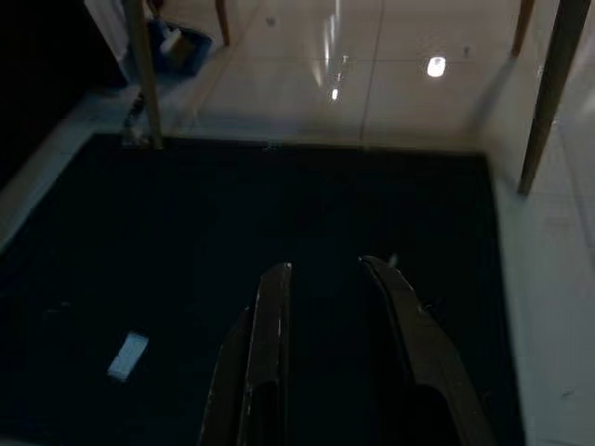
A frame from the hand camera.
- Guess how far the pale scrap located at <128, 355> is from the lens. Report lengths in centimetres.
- 84.1 centimetres
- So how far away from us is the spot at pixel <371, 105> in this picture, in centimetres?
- 122.2 centimetres
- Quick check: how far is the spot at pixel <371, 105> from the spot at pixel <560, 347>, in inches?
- 32.6 inches
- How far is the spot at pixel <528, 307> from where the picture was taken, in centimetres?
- 79.9 centimetres
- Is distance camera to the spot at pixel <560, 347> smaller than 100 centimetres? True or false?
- true
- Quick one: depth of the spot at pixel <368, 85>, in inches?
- 50.6 inches
